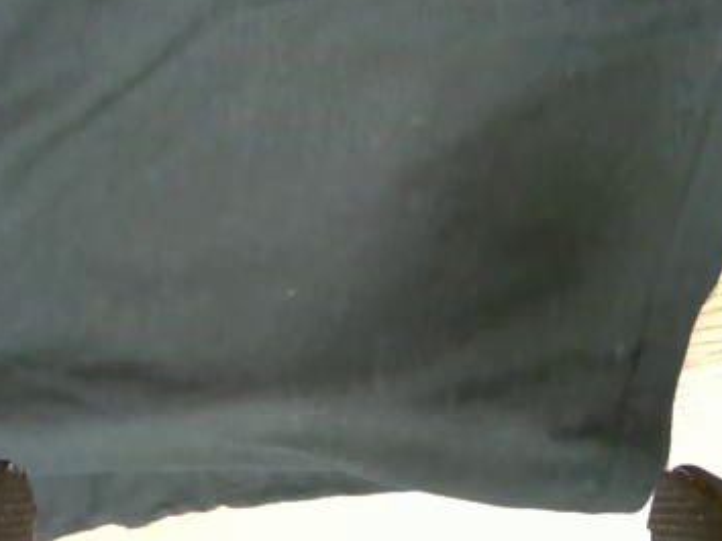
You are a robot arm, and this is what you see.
the dark cloth seen at (221, 194) side relative to gripper (left/right): left
gripper advance needed to reach the dark cloth seen at (221, 194) (centimeters): 21.3
